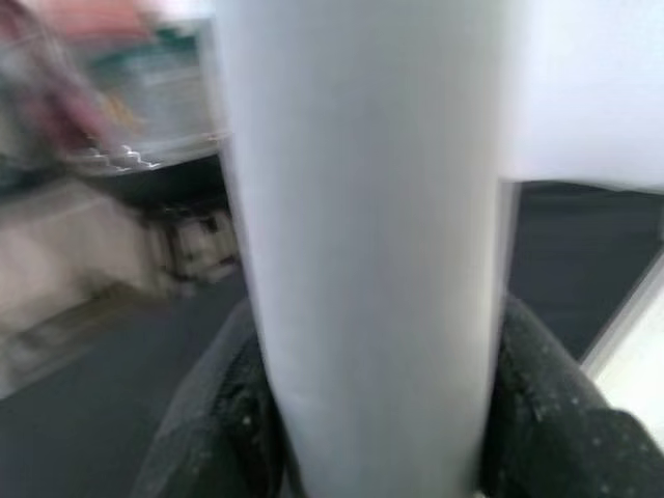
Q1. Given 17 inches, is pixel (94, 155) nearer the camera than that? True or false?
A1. False

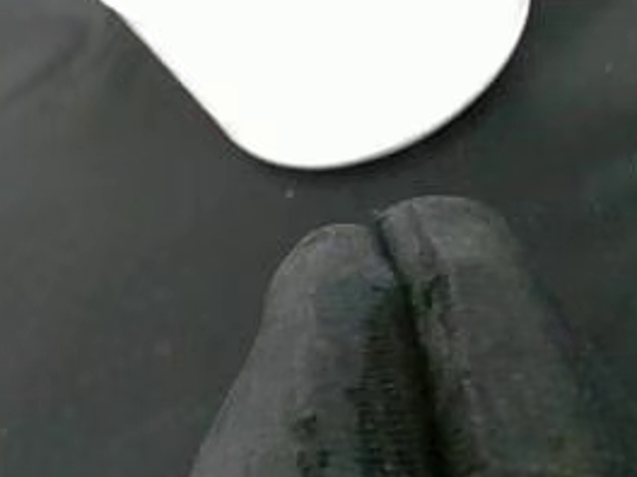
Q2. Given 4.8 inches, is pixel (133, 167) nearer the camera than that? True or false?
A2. False

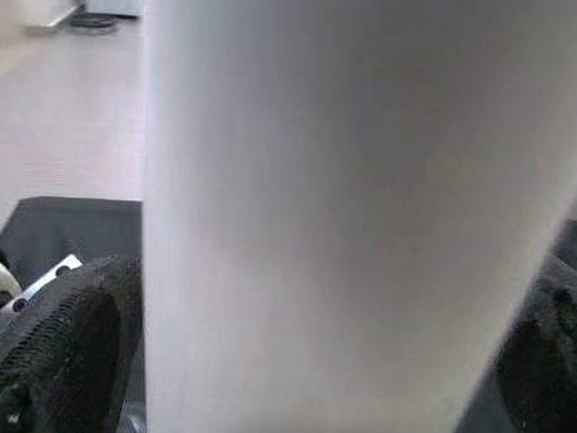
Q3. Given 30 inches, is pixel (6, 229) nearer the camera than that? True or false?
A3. True

